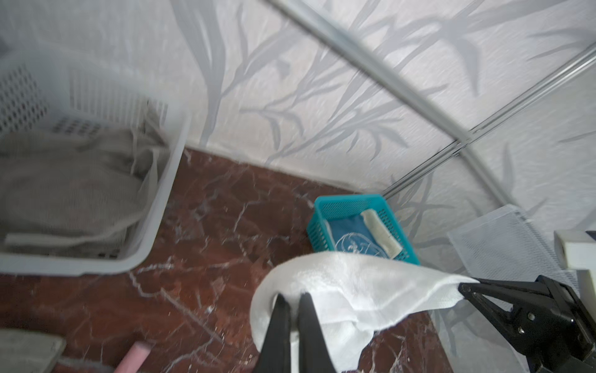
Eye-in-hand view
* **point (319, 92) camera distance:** 21.2in
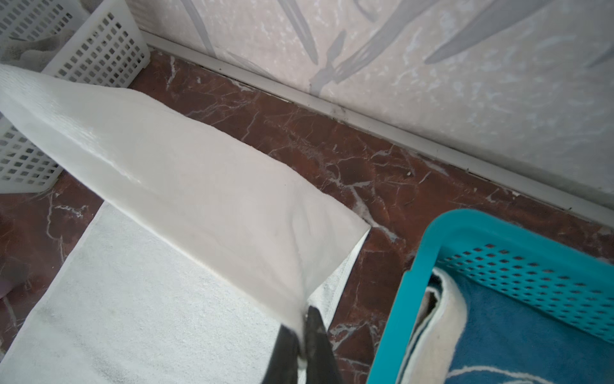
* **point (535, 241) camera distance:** 6.3in
